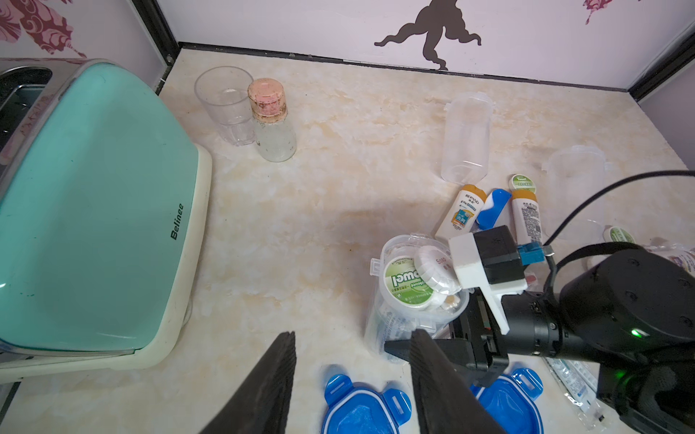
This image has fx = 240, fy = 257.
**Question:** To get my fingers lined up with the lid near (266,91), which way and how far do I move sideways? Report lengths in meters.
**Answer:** Left by 0.111 metres

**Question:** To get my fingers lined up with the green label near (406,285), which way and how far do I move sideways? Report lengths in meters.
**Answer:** Right by 0.046 metres

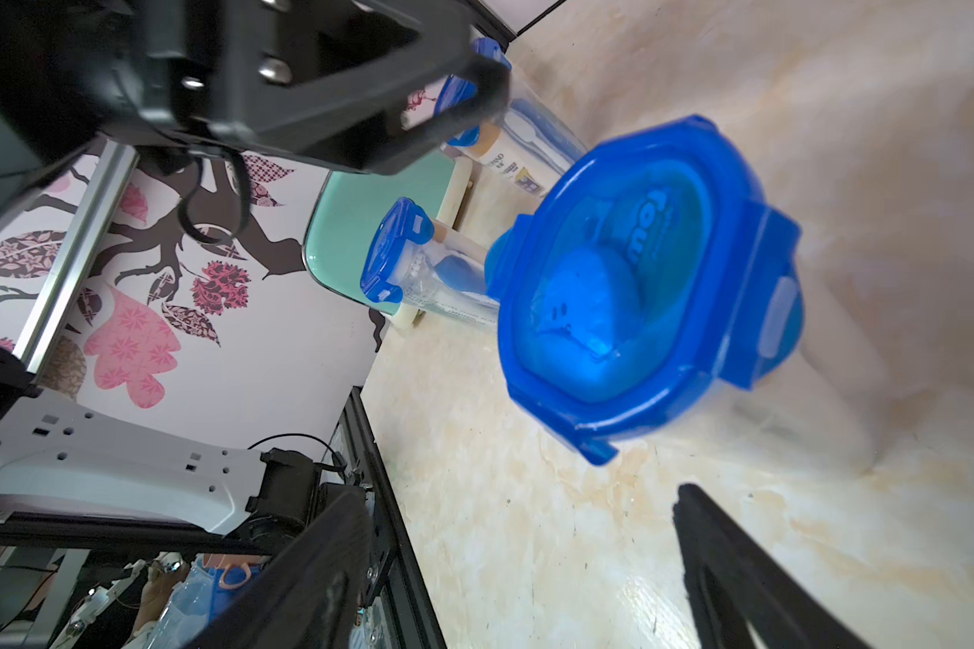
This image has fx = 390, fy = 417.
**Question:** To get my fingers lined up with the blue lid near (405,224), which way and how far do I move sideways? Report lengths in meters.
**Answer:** Left by 0.096 metres

